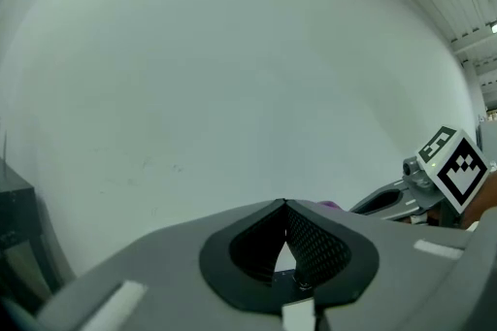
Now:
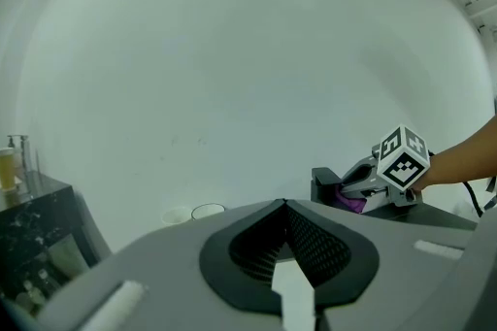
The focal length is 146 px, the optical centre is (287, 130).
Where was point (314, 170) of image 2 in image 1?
hidden
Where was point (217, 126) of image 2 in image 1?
[195, 151]
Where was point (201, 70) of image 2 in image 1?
[186, 84]
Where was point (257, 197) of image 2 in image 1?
hidden
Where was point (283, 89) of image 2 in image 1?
[274, 118]
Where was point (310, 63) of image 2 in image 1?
[304, 92]
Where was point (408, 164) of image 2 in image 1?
moved
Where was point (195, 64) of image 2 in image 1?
[180, 77]
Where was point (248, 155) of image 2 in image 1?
[226, 188]
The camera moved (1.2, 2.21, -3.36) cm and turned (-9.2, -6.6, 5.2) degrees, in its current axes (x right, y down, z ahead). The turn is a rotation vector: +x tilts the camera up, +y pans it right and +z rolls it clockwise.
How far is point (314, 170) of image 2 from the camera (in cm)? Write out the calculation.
In image 1: hidden, so can't triangulate
Depth by eye: about 35.6 cm
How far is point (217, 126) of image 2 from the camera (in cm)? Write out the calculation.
In image 1: (195, 151)
Lens distortion: too large to triangulate
Depth by eye: about 33.2 cm
